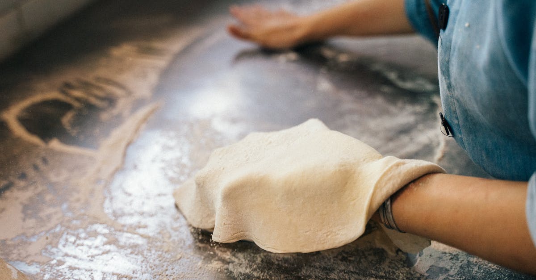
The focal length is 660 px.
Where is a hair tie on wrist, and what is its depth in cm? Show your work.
Pixel: (387, 215)
Endpoints: (383, 202), (393, 229)
Size in the image = √((393 - 383)² + (229 - 202)²) = 29 px
Real size ≈ 3.2 cm
Distance from the camera = focal length × real size / size in the image = 660 × 3.2 / 29 = 72.8 cm
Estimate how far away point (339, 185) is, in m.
0.755
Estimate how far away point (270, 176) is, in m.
0.775
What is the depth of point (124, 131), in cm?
100.3
